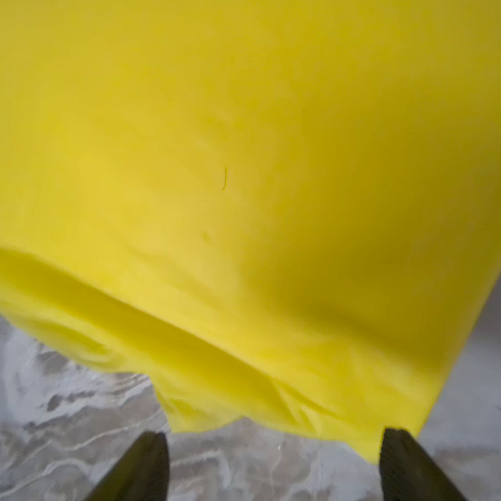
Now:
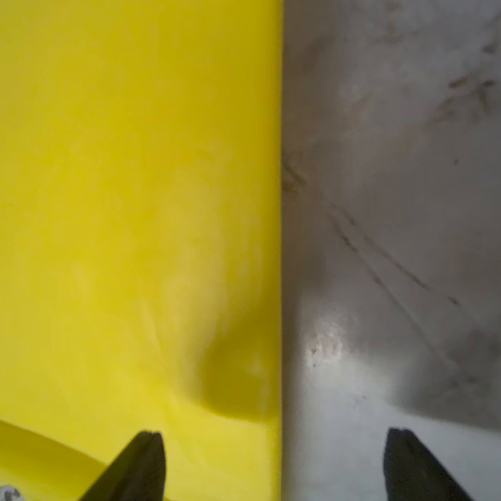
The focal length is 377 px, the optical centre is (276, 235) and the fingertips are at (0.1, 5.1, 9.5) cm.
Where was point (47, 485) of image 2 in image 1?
[199, 376]
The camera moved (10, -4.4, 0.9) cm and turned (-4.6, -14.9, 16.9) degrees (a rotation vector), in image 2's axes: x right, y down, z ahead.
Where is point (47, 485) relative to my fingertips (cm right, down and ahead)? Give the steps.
In image 1: (199, 376)
Lens distortion: small
With the camera's turn undone = (199, 376) rotated by (4.6, 14.9, -16.9) degrees = (336, 344)
Parallax in x = 336 - 47 = 289 px
Pixels from centre = 336 - 276 = 60 px
Depth = (focal length · move right - pixels from centre · move ahead) / parallax = (377 · 10 - 60 · 0.9) / 289 = (3770 - 54) / 289 = 3716 / 289 = 12.9 cm
Right of the camera ≈ -7.9 cm
Down from the camera ≈ 8.0 cm
From the fingertips = (right, down, depth) - fingertips = (-7.9, 8.0, 12.9) - (0.1, 5.1, 9.5) = (-8.0, 2.9, 3.4) cm
Between the fingers? no
